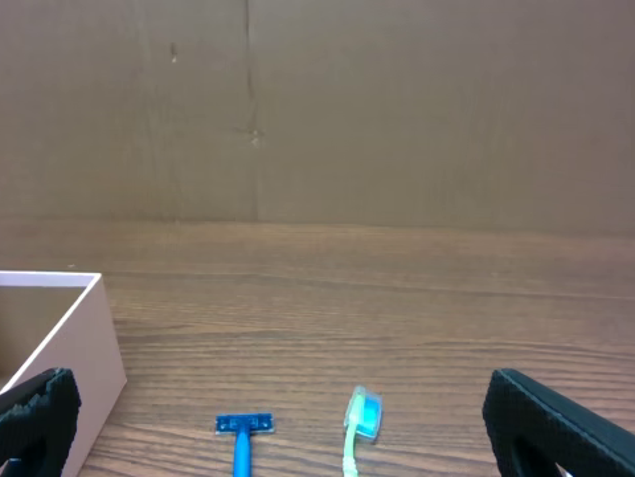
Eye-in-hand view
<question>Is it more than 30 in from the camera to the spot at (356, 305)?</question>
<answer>No.</answer>
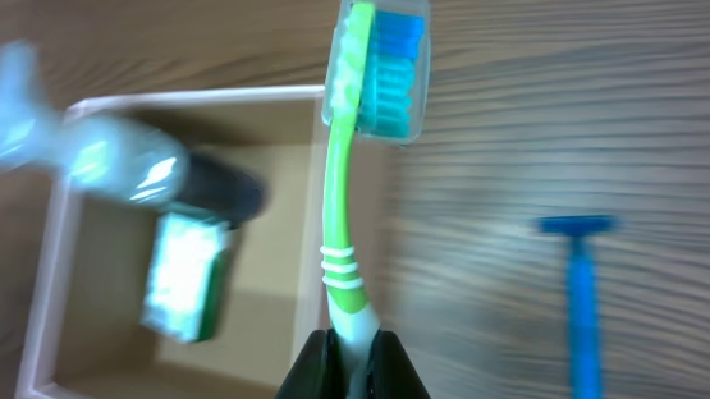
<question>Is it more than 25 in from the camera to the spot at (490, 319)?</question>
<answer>No.</answer>
